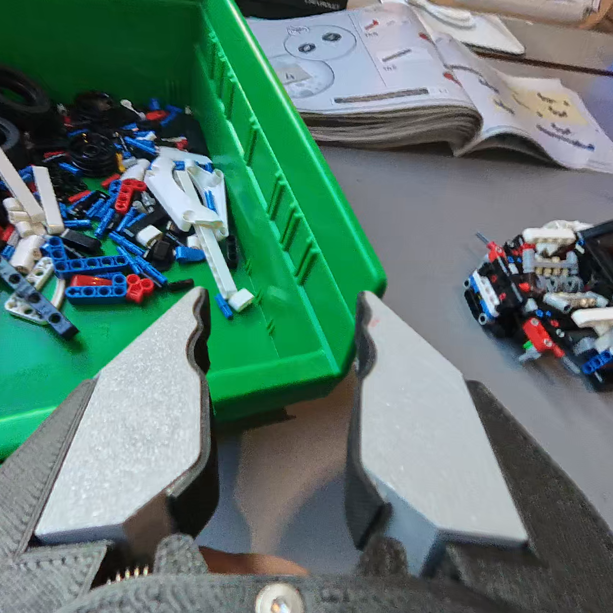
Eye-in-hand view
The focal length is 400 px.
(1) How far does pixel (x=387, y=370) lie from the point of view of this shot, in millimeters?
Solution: I'd say 95mm.
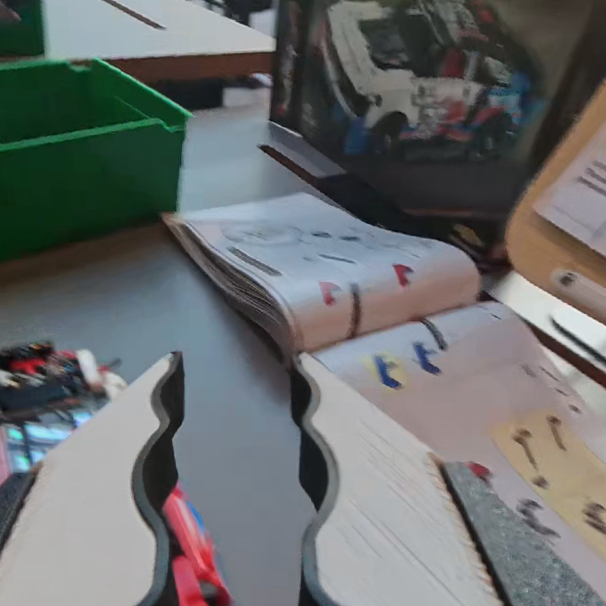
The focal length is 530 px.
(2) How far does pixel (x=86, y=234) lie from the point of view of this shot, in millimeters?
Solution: I'd say 534mm.
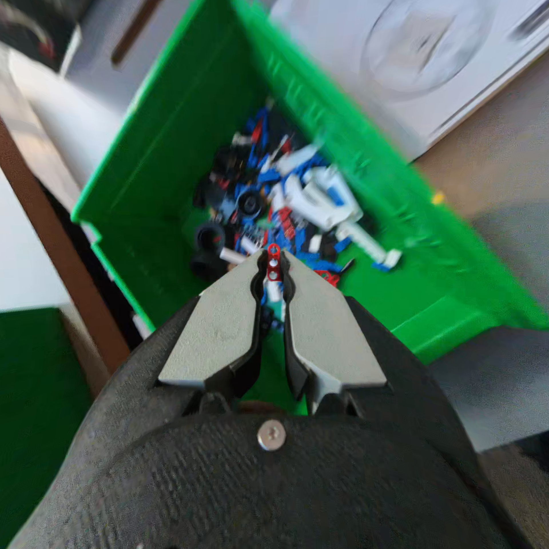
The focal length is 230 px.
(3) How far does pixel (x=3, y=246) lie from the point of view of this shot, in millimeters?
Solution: I'd say 296mm.
